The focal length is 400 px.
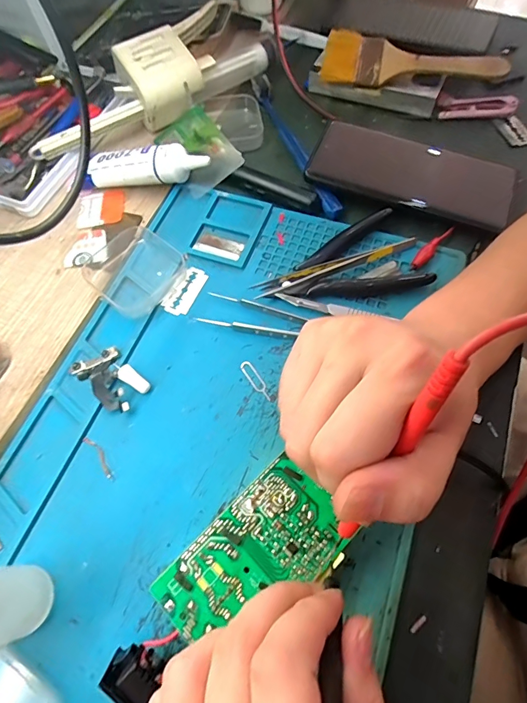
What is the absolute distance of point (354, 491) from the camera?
0.436 ft

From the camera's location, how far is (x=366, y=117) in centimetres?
39.0

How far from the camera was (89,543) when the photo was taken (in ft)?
0.773

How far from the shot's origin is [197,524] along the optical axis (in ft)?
0.782

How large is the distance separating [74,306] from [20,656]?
218 millimetres

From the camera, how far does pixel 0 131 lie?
0.386 metres

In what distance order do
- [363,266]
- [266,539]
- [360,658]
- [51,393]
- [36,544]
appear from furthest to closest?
[363,266] → [51,393] → [36,544] → [266,539] → [360,658]

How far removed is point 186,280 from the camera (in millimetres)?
314

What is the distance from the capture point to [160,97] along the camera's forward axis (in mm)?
359

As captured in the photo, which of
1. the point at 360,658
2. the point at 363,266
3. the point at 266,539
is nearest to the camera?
the point at 360,658

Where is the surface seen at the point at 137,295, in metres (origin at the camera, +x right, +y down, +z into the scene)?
(-0.095, -0.042, 0.306)

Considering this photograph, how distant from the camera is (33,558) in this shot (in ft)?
0.760

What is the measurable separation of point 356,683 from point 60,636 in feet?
0.535

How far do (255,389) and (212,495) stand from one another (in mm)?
72

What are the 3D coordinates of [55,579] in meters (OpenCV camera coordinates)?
(-0.117, 0.128, 0.228)

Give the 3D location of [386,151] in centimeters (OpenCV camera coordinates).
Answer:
(10.7, -17.4, 35.3)

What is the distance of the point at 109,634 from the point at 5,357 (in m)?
0.197

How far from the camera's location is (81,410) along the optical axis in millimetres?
269

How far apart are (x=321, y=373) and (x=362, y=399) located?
0.076 ft

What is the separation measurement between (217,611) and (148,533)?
2.47 inches

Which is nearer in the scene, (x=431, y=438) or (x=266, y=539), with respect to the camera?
(x=431, y=438)

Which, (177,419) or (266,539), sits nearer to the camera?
(266,539)

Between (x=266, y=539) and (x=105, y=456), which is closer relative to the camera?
(x=266, y=539)
